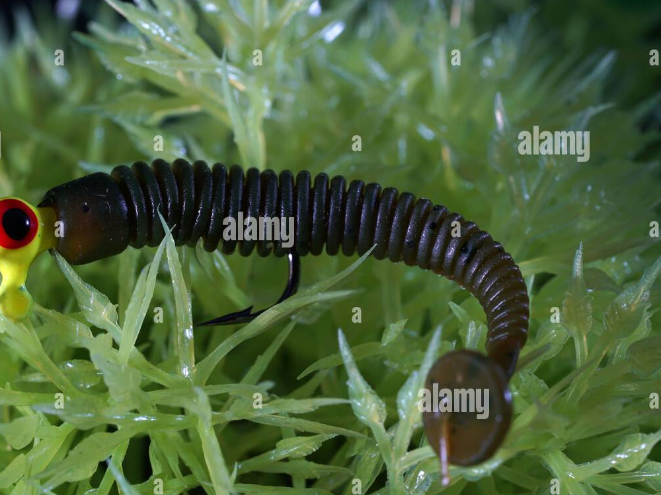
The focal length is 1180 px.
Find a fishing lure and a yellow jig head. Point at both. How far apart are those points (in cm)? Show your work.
Fishing lure: at (318, 231), depth ~ 11.5 cm
Yellow jig head: at (14, 247), depth ~ 10.7 cm
Gap in the image plane ~ 2.8 cm
Depth gap = 11.5 - 10.7 = 0.8 cm
Straight-line distance = sqrt(gap in the image plane**2 + depth gap**2) = sqrt(2.8**2 + 0.8**2) = 2.9 cm
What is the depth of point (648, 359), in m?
0.109
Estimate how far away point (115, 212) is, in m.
0.111
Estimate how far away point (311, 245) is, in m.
0.116
